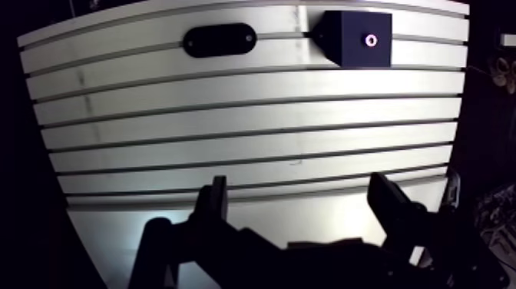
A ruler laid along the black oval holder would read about 10.7 centimeters.
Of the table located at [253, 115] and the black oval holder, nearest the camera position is the black oval holder.
